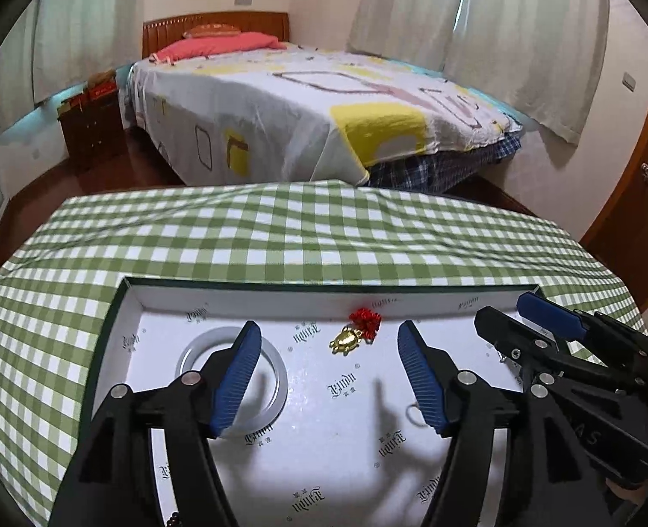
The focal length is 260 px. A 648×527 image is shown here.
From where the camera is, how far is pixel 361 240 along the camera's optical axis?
0.25 metres

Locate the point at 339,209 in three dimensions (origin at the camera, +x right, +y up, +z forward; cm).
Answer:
(1.6, 5.6, 27.4)

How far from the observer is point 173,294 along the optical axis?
0.15m

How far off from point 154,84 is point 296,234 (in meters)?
1.13

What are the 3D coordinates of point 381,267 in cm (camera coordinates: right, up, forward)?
(4.4, -0.3, 20.2)

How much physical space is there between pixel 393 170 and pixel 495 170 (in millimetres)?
1330

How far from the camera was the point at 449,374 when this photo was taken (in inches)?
3.02

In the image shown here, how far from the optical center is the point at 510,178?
48.66 inches

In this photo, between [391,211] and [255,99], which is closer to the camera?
[391,211]

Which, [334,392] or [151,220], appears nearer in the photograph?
[334,392]

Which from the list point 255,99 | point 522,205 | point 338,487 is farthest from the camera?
point 522,205

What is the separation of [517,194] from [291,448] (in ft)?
5.66

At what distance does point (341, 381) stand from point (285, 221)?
155 millimetres

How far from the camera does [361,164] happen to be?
342 mm

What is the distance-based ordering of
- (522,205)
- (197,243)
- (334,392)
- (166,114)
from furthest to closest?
(522,205)
(166,114)
(197,243)
(334,392)

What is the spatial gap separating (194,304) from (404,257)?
0.538 feet

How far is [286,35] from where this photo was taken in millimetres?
1764

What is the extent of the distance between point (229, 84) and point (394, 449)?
1.849ft

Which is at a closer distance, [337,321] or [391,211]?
[337,321]

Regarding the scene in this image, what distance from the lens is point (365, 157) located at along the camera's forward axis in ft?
1.11

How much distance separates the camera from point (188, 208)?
23.7 centimetres

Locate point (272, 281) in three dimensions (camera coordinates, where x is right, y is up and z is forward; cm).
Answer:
(-3.8, -1.3, 18.8)

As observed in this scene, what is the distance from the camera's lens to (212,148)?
51.6 centimetres
